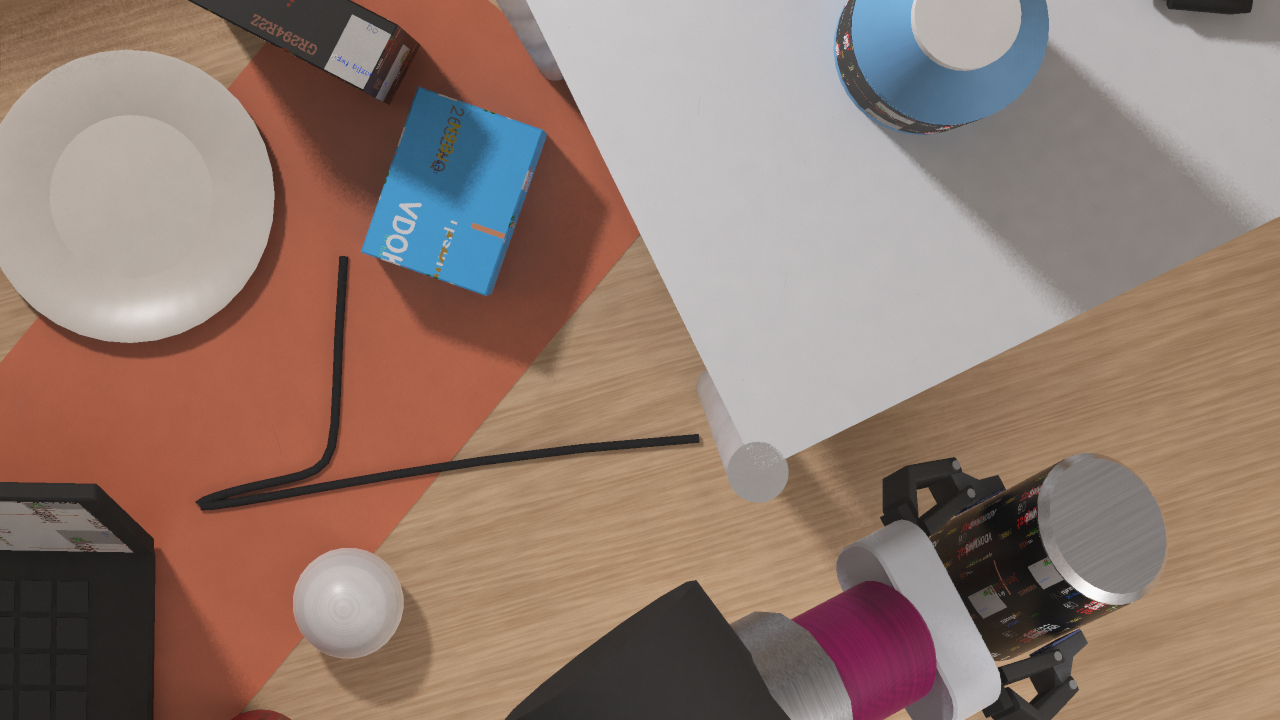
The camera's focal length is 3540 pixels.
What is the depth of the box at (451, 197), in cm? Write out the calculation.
Physical size ≈ 8.7 cm
Endpoints: (425, 274), (482, 109)
Size in pixels = √((482 - 425)² + (274 - 109)²) = 175 px
Distance = focal length · physical size / size in pixels = 3540 · 8.7 / 175 = 176.0 cm
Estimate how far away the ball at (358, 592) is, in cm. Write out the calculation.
Physical size ≈ 5.6 cm
Endpoints: (309, 642), (387, 564)
Size in pixels = √((387 - 309)² + (642 - 564)²) = 110 px
Distance = focal length · physical size / size in pixels = 3540 · 5.6 / 110 = 180.2 cm
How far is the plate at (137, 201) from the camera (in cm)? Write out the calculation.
Physical size ≈ 14.9 cm
Endpoints: (137, 51), (137, 341)
Size in pixels = 341 - 51 = 290 px
Distance = focal length · physical size / size in pixels = 3540 · 14.9 / 290 = 181.9 cm
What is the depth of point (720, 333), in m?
1.16
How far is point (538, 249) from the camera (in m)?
1.84
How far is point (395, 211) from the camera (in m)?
1.77
